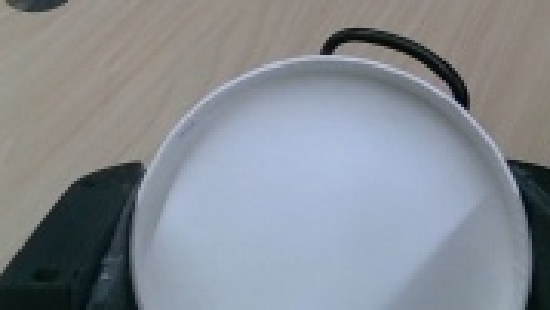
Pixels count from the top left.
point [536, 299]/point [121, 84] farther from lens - Point [121, 84]
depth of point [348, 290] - 9 centimetres
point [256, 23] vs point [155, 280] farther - Point [256, 23]
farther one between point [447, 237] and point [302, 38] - Point [302, 38]
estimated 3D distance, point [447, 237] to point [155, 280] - 4 centimetres
